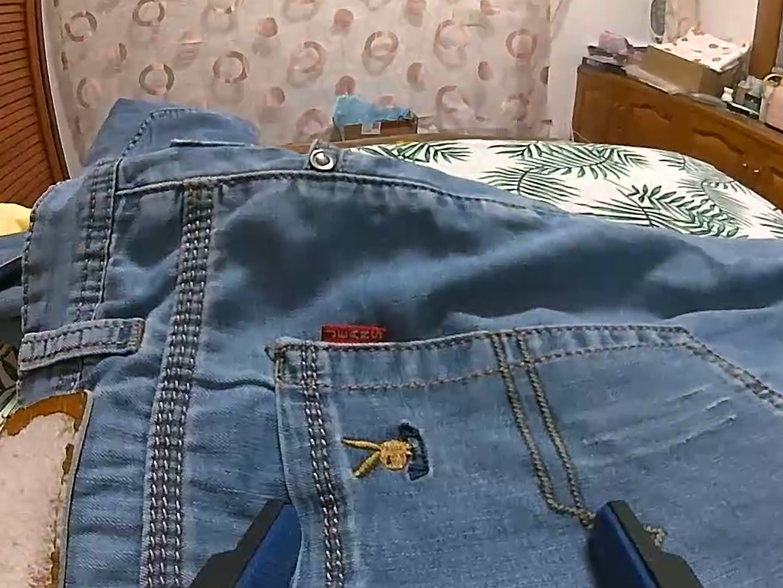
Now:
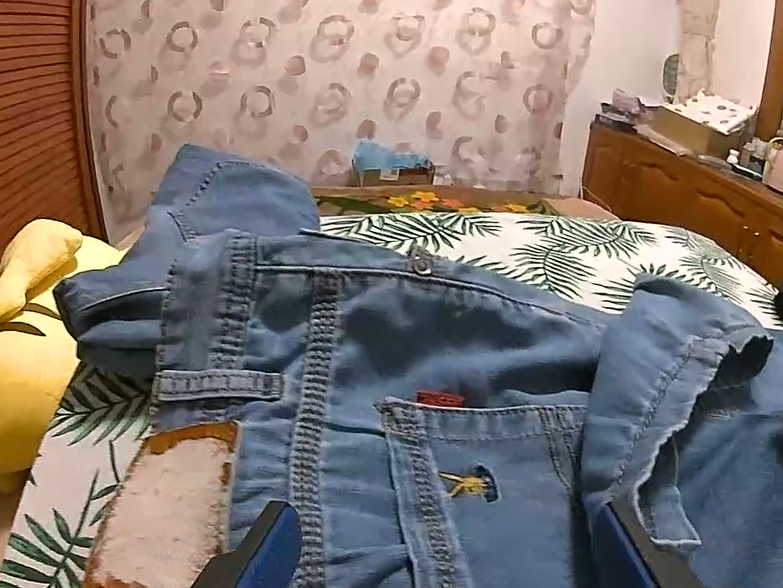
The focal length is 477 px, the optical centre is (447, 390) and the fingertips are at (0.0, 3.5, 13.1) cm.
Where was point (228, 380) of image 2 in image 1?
[82, 335]
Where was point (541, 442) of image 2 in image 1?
[495, 384]
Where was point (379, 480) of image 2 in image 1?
[262, 460]
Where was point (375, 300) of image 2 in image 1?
[260, 209]
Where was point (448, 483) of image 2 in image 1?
[356, 455]
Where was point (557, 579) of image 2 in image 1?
out of view
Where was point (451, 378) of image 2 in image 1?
[367, 305]
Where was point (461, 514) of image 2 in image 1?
[370, 504]
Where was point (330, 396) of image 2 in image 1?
[205, 341]
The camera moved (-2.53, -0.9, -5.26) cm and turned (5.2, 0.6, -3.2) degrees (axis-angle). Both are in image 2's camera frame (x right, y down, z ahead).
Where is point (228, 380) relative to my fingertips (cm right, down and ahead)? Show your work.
Match in image 1: (82, 335)
Lens distortion: too large to triangulate
Depth ≈ 16.0 cm
Right of the camera ≈ -7.9 cm
Down from the camera ≈ -0.4 cm
From the fingertips = (right, down, depth) - fingertips = (-7.9, -0.4, 16.0) - (0.0, 3.5, 13.1) = (-7.9, -3.9, 2.9) cm
If I closed now, would that point be between the fingertips? no
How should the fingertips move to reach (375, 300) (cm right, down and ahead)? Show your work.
Match in image 1: (260, 209)
Lens distortion: too large to triangulate
Depth ≈ 18.2 cm
Right of the camera = (x - centre x) × depth / focal length = (375 - 447) × 18.2 / 477 = -2.7 cm
Down from the camera = (y - centre y) × depth / focal length = (300 - 390) × 18.2 / 477 = -3.4 cm
From the fingertips = (right, down, depth) - fingertips = (-2.7, -3.4, 18.2) - (0.0, 3.5, 13.1) = (-2.7, -6.9, 5.1) cm
If I closed now, would that point be between the fingertips? no
